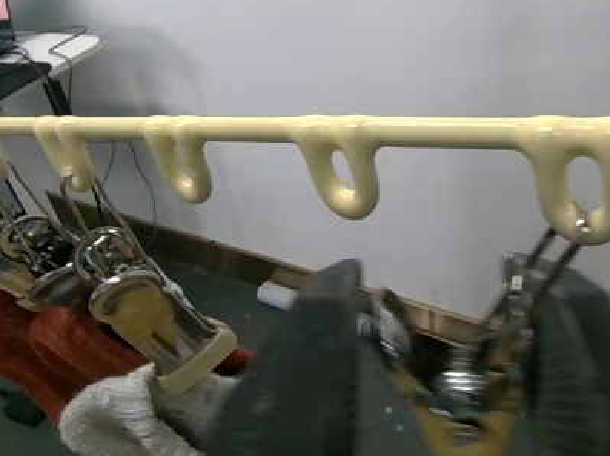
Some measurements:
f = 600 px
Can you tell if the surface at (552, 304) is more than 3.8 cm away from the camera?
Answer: Yep.
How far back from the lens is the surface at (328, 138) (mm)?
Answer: 101 mm.
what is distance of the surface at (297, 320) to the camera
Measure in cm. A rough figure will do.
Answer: 8 cm.
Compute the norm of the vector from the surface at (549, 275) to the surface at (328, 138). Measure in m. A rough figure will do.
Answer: 0.04 m.
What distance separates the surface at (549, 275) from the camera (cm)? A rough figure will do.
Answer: 8 cm.
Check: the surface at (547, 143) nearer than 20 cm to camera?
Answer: Yep.
